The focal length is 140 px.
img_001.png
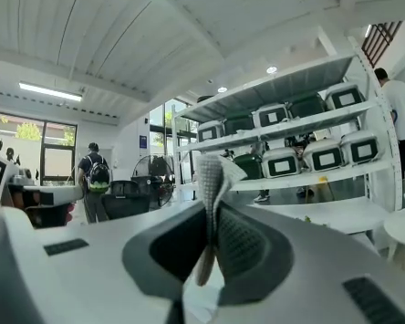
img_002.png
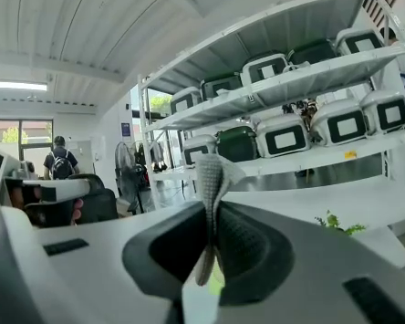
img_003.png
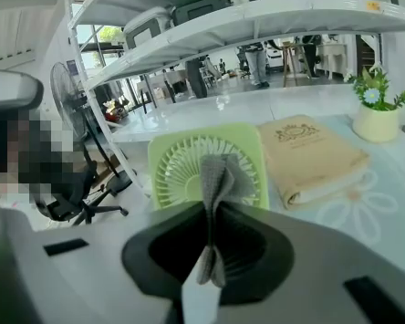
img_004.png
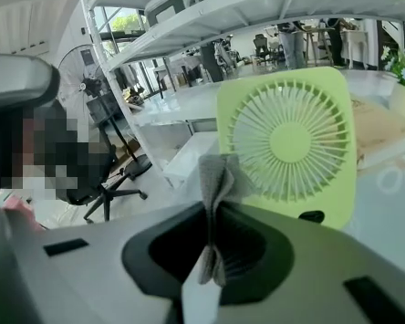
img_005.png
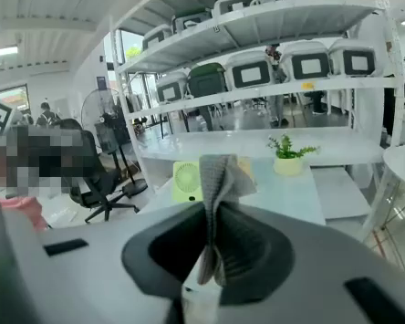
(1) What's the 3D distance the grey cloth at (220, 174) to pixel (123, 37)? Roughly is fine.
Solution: 244 inches
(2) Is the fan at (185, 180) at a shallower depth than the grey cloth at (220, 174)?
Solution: no
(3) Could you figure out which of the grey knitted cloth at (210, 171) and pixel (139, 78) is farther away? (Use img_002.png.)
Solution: pixel (139, 78)
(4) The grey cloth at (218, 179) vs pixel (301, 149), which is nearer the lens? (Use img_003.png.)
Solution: the grey cloth at (218, 179)
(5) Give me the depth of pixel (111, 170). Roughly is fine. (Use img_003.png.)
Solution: 72 inches
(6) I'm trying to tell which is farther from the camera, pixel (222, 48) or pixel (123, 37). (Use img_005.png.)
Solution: pixel (123, 37)
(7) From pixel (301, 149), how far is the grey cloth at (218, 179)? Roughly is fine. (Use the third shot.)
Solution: 8 inches
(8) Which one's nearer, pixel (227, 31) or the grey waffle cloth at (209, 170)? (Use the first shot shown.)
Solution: the grey waffle cloth at (209, 170)
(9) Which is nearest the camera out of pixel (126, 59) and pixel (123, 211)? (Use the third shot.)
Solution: pixel (126, 59)
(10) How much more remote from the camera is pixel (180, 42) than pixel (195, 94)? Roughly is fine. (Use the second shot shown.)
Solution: 17 inches
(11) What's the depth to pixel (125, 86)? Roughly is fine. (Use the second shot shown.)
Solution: 93 inches
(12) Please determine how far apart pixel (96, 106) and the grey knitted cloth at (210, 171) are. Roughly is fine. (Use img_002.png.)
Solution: 188 inches
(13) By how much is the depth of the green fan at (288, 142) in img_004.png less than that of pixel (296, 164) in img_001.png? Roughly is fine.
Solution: 37 inches
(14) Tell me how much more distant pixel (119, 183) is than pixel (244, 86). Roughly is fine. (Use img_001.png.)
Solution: 11 inches
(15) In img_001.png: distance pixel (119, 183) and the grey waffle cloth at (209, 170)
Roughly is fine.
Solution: 59 inches
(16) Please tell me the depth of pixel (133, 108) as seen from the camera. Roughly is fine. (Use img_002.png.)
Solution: 173 inches
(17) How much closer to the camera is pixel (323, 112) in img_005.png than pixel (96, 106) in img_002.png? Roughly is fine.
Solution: 29 inches
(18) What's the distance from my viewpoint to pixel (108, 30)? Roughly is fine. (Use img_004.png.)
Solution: 105 inches
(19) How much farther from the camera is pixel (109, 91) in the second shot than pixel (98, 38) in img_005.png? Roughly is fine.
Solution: 41 inches
